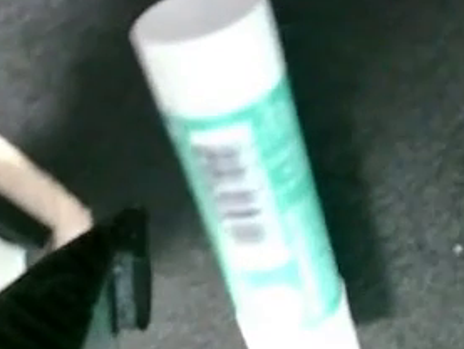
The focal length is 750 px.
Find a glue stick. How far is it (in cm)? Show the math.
Position in the image: (250, 183)
Edges: (203, 221), (314, 179)
Size in the image = sqrt((314 - 203)^2 + (221 - 179)^2) = 119 px
Physical size ≈ 2.0 cm
Distance = focal length * physical size / size in the image = 750 * 2.0 / 119 = 12.6 cm
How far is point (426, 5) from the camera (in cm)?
11.4
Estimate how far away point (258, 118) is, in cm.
11.3
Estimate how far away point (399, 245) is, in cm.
14.2
